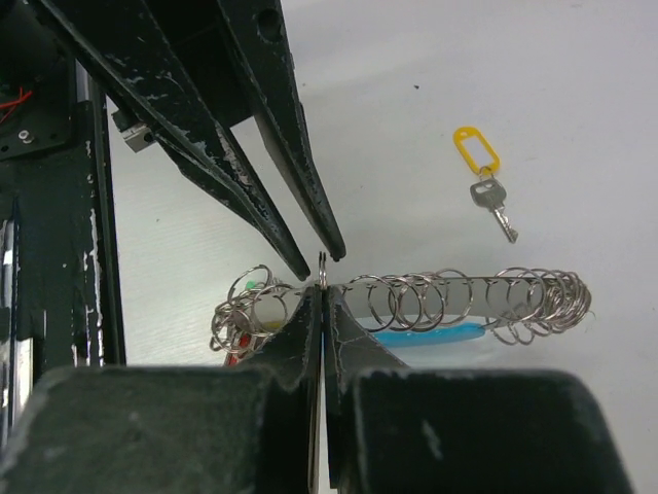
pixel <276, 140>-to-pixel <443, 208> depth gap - 168 mm.
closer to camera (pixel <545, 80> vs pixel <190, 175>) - Pixel <190, 175>.
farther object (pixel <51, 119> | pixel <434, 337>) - Pixel <51, 119>.
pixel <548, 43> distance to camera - 357 mm.
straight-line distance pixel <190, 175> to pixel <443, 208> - 191 mm.
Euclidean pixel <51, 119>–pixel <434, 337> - 355 mm.
